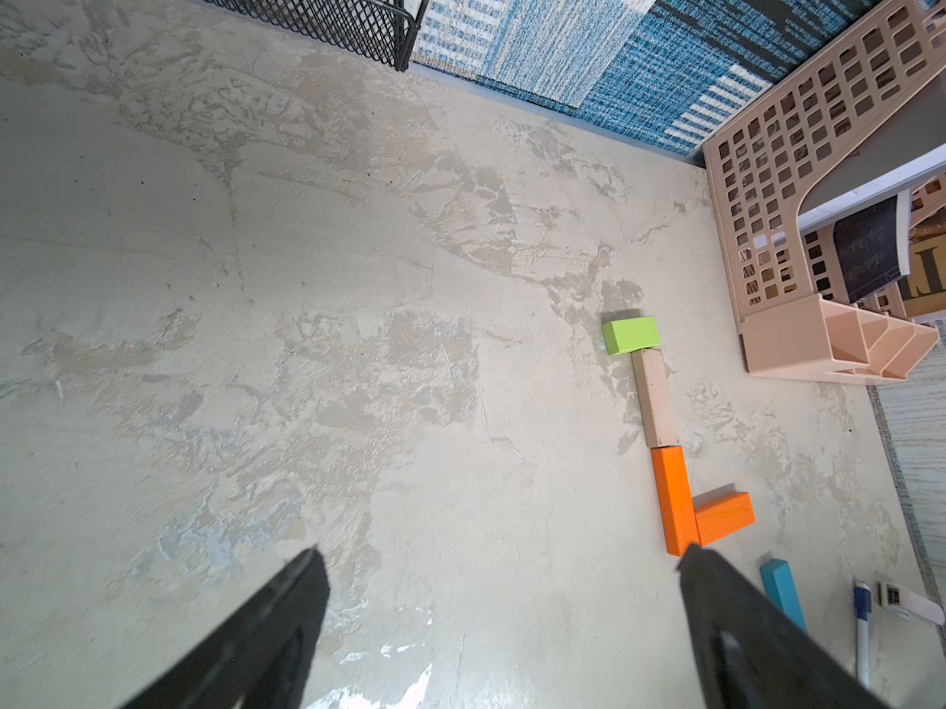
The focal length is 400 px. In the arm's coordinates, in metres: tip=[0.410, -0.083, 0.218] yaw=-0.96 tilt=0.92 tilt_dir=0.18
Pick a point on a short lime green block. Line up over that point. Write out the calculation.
Short lime green block: at (628, 335)
Spot straight below the gripper: (377, 524)
Error right in the picture ≈ 0.214 m
Error up in the picture ≈ 0.153 m
Picture right, in the arm's axes = (cos(yaw), sin(yaw)) = (cos(-0.96), sin(-0.96)) = (0.574, -0.819)
Picture up, in the arm's axes = (-sin(yaw), cos(yaw)) = (0.819, 0.574)
Move = error right × picture right + error up × picture up = 0.214 × (0.574, -0.819) + 0.153 × (0.819, 0.574) = (0.248, -0.087) m
Goal = tip + move = (0.410, -0.083) + (0.248, -0.087) = (0.658, -0.170) m
Length of the move = √(0.248² + (-0.087)²) = 0.263 m
Lined up before the move (within 0.02 m)? 0.263 ≥ 0.02, so no
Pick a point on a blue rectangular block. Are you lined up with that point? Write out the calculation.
Blue rectangular block: at (774, 572)
Spot straight below the gripper: (377, 524)
Error right in the picture ≈ 0.397 m
Error up in the picture ≈ -0.056 m
Picture right, in the arm's axes = (cos(yaw), sin(yaw)) = (cos(-0.96), sin(-0.96)) = (0.574, -0.819)
Picture up, in the arm's axes = (-sin(yaw), cos(yaw)) = (0.819, 0.574)
Move = error right × picture right + error up × picture up = 0.397 × (0.574, -0.819) + (-0.056) × (0.819, 0.574) = (0.182, -0.357) m
Goal = tip + move = (0.410, -0.083) + (0.182, -0.357) = (0.592, -0.440) m
Length of the move = √(0.182² + (-0.357)²) = 0.401 m
Lined up (within 0.02 m)? 0.401 ≥ 0.02, so no
